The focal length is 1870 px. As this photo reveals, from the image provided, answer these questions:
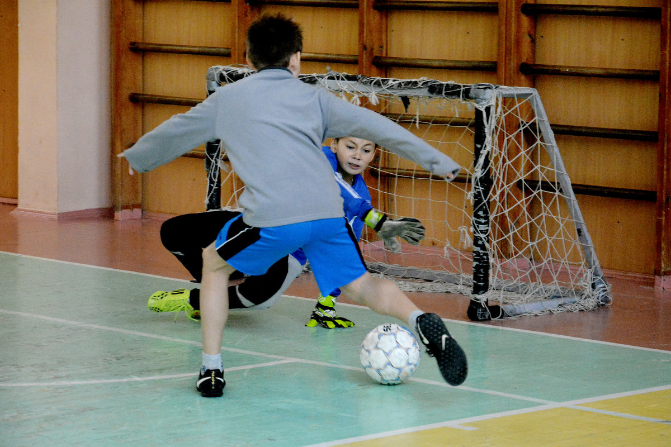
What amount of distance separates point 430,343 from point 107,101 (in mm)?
12599

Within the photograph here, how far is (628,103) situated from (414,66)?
98.4 inches

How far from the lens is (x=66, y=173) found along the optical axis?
739 inches

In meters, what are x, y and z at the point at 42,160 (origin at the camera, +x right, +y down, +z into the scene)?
(-2.96, -0.63, 18.80)

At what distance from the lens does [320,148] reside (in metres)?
7.46

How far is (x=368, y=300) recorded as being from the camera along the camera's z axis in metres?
7.83

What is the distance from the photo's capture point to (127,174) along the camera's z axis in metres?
19.3

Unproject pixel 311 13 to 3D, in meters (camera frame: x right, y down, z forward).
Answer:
(-0.22, -1.93, 17.12)

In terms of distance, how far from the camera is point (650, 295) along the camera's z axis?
12687 millimetres

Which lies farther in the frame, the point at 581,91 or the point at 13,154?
the point at 13,154

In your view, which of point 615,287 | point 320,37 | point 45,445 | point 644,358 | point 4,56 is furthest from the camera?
point 4,56

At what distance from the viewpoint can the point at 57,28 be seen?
1831 centimetres

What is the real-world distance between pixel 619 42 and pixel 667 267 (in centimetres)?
186

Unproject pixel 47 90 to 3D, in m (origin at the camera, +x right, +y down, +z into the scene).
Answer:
(-2.87, -1.33, 18.58)

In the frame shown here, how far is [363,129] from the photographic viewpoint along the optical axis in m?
7.28

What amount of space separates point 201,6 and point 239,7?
1.16 m

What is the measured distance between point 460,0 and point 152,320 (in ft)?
19.3

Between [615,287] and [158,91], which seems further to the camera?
[158,91]

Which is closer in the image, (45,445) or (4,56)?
(45,445)

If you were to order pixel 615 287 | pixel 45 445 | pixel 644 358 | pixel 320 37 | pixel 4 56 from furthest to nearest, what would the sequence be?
1. pixel 4 56
2. pixel 320 37
3. pixel 615 287
4. pixel 644 358
5. pixel 45 445

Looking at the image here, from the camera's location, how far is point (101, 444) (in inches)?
250

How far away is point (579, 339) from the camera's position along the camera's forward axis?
391 inches

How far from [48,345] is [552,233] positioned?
21.4 feet
